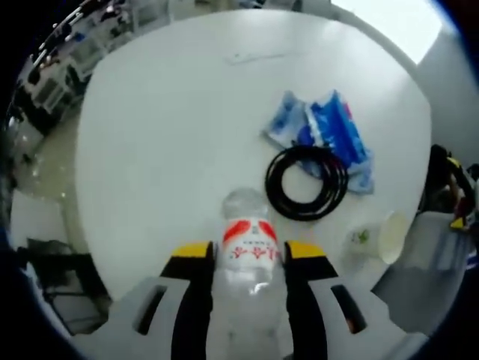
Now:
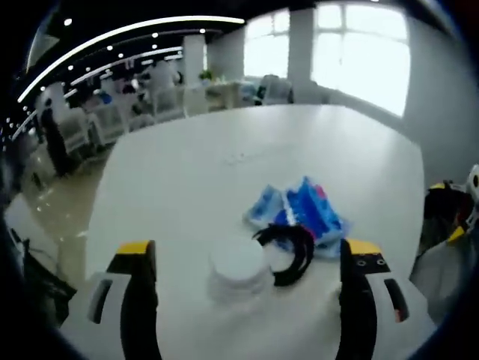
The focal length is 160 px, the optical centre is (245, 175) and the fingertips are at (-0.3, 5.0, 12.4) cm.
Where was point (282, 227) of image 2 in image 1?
[309, 148]
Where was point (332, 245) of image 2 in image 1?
[356, 177]
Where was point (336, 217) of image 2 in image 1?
[362, 146]
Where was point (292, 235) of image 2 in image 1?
[319, 158]
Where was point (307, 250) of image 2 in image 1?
[341, 181]
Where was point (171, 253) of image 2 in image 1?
[177, 188]
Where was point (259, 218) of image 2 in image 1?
[279, 132]
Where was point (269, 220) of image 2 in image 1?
[292, 136]
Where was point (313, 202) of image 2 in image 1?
[344, 124]
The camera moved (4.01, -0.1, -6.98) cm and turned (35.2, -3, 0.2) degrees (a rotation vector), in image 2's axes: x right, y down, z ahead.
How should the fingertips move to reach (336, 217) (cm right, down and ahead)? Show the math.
Same point in image 1: (362, 146)
Lens distortion: too large to triangulate
Depth by eye: about 28.0 cm
Right of the camera: about 18.5 cm
Down from the camera: about 8.4 cm
Offset = (right, down, depth) - fingertips = (18.5, 8.4, 28.0) - (-0.3, 5.0, 12.4) = (18.8, 3.4, 15.6) cm
Is that point where the fingertips would close? no
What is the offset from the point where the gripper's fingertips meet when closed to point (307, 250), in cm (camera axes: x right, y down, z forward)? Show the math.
Same point in image 1: (341, 181)
Lens distortion: large, but it has little effect on this depth
With the camera's turn undone = (341, 181) rotated by (-35.2, 3, -0.2) degrees = (381, 299)
Disparity in x = 381 - 307 = 74 px
Pixels from centre = 381 - 245 = 136 px
Depth = (focal length * move right - pixels from centre * move ahead) / disparity = (160 * 4.01 - 136 * (-6.98)) / 74 = (641.6 - (-949.28)) / 74 = 1590.88 / 74 = 21.5 cm
Right of the camera: about 9.7 cm
Down from the camera: about 11.7 cm
Offset = (right, down, depth) - fingertips = (9.7, 11.7, 21.5) - (-0.3, 5.0, 12.4) = (10.0, 6.7, 9.1) cm
Is that point where the fingertips would close? no
